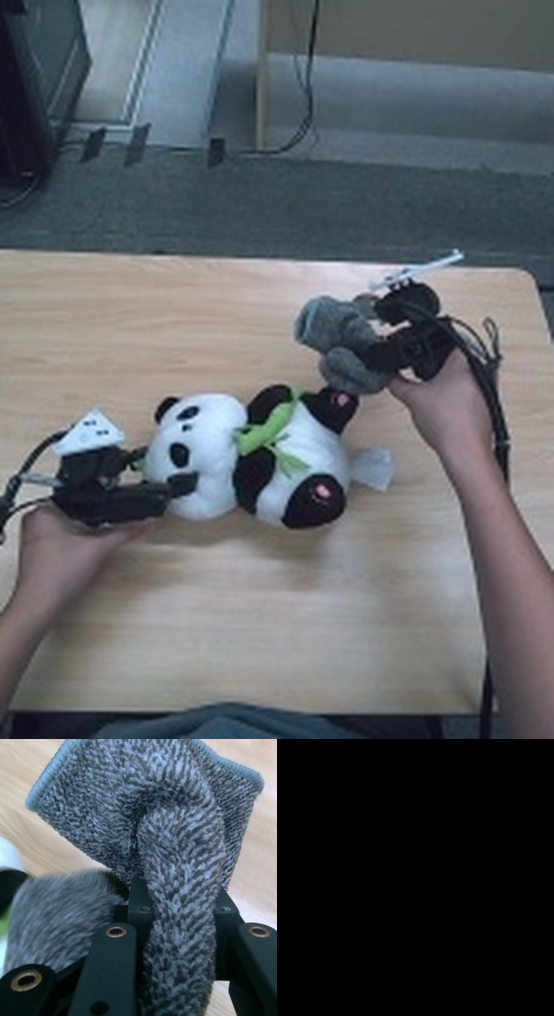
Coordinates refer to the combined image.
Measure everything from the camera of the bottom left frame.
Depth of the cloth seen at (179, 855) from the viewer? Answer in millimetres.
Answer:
81 millimetres
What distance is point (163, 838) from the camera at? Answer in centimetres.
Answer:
8.2 centimetres
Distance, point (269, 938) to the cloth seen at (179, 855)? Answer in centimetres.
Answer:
3.6 centimetres
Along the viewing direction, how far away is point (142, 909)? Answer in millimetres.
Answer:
82 millimetres
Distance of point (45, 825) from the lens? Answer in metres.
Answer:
0.282 metres
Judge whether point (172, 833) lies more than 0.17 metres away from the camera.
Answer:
no
